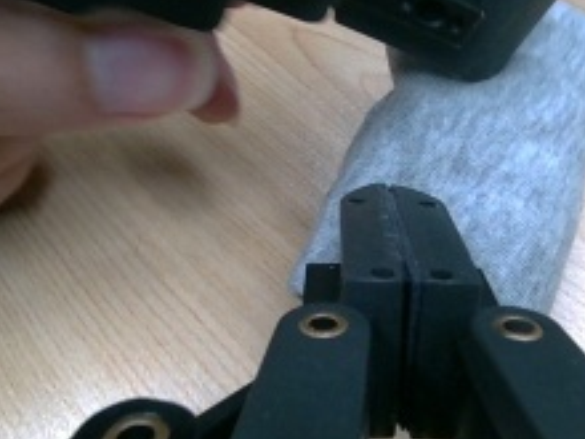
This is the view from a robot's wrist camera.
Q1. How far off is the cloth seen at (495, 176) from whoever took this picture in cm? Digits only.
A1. 9.6

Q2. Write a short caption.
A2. A black gripper points toward a grey fabric item on a wooden surface, with a person's fingers nearby.

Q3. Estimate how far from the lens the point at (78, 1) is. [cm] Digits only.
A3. 7.6

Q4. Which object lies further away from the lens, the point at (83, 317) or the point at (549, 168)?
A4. point at (83, 317)

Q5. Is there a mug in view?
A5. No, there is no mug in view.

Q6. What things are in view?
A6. Black gripper, grey fabric item, fingers, black device part, wooden surface

